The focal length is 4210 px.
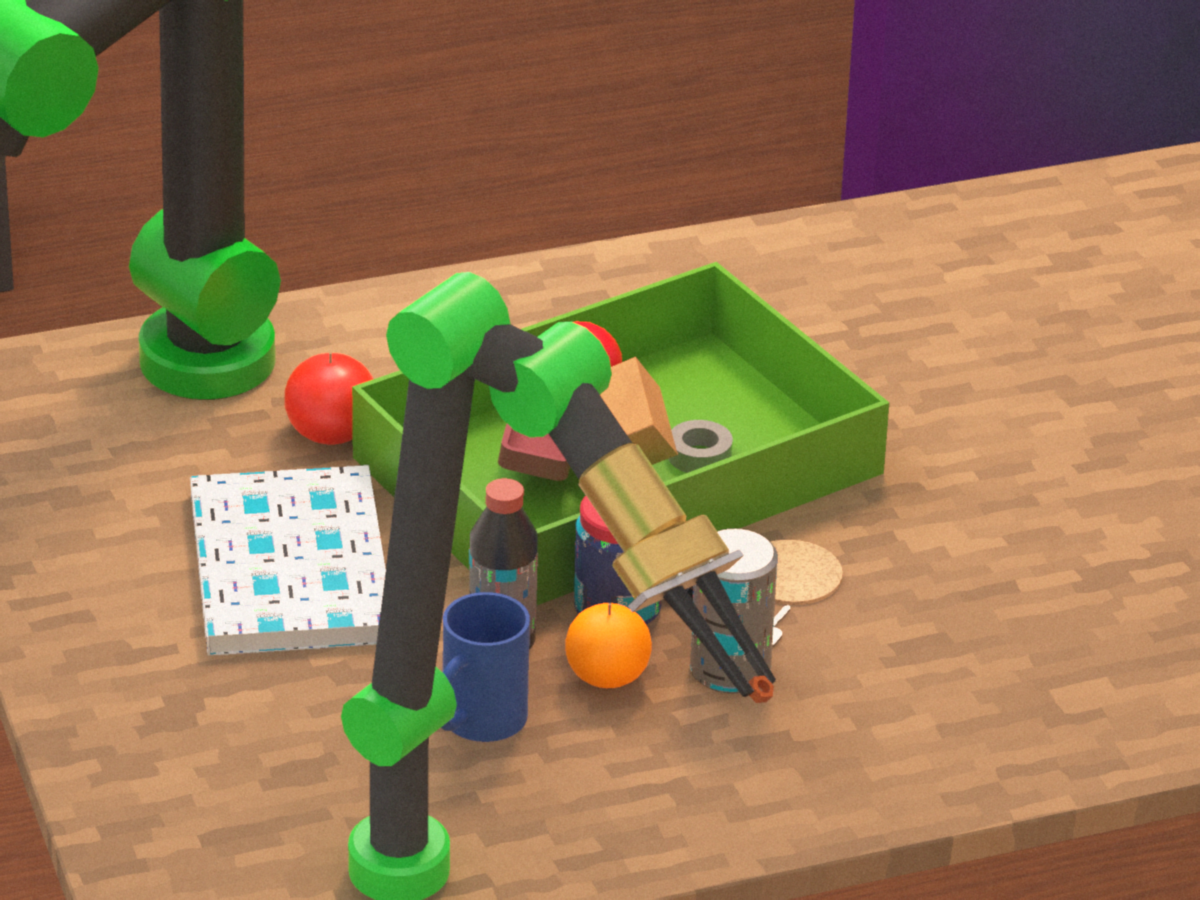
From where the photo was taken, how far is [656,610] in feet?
11.36

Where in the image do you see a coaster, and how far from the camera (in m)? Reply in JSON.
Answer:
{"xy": [805, 573], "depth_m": 3.523}

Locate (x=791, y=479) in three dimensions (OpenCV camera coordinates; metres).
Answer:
(0.163, 0.025, 3.585)

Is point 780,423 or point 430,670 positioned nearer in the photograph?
point 430,670

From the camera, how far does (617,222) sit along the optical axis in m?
5.66

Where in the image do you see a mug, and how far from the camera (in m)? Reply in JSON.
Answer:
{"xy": [487, 665], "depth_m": 3.294}

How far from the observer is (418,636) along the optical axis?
9.970ft

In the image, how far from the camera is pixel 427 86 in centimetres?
593.5

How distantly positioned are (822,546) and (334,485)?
418 mm

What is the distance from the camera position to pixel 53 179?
5708mm

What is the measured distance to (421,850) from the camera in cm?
317.5

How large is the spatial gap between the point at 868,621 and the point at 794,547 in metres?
0.11

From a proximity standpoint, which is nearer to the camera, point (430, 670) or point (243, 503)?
point (430, 670)

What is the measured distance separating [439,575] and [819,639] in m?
0.54

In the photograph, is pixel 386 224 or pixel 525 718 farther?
pixel 386 224

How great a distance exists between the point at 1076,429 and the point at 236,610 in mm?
782

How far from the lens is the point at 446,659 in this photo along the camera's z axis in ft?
10.88

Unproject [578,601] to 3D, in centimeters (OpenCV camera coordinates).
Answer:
(-1.8, 12.4, 345.9)

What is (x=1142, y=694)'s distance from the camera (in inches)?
134.21
